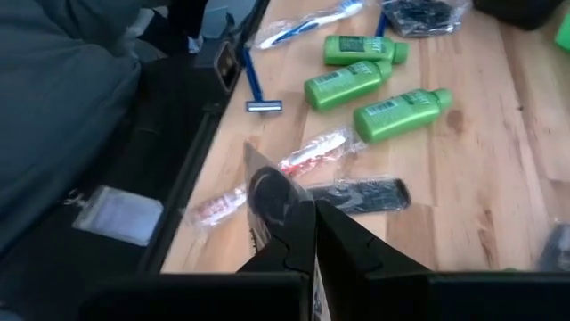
camera range to the blue razor at <254, 89>: 0.345 meters
point <293, 128> distance from lens: 0.315 meters
the black comb at <365, 192> observed depth: 0.266 meters
lens-to-point <145, 20> distance: 0.733 meters
3D distance between the blue razor at <254, 89> and the black comb at <365, 192>: 0.178 meters
real distance point <145, 20> to point <293, 128>: 0.649 meters
point <153, 121> farther than point <56, 243> by: 0.110 meters
dist point <56, 243> to point <62, 89>: 0.219 meters
